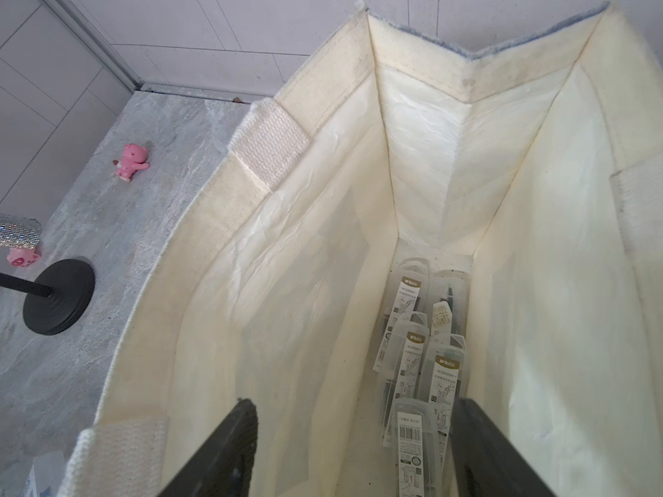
[request] My fingers vs the canvas bag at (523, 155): how far apart, left to right?
[reply] 129 millimeters to the right.
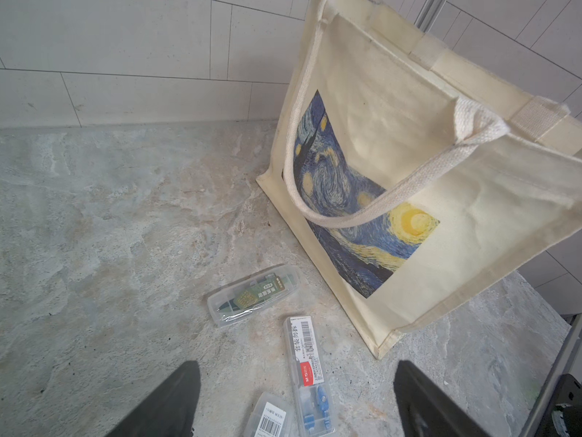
[request] My fingers vs the canvas bag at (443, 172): how far apart, left to right?
[reply] 102 millimeters to the right.
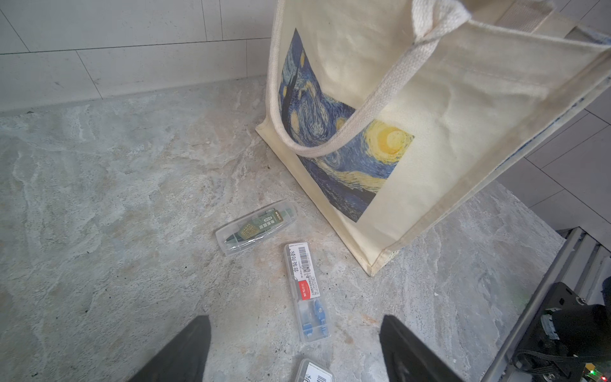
[request] My fingers vs the handle: how far apart, left to right?
[reply] 83 millimeters to the right.
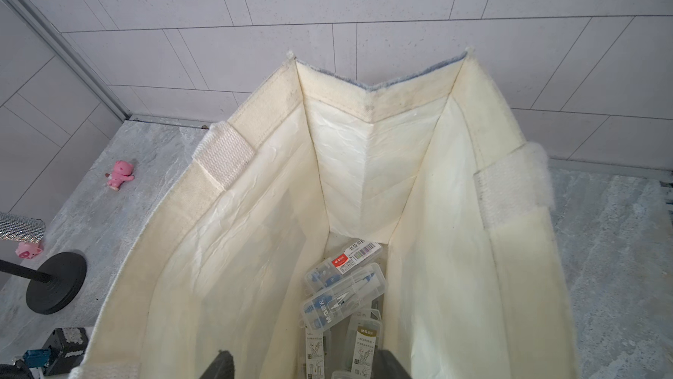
[request] My fingers vs the canvas bag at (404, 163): how far apart, left to right?
[reply] 98 millimeters to the right.
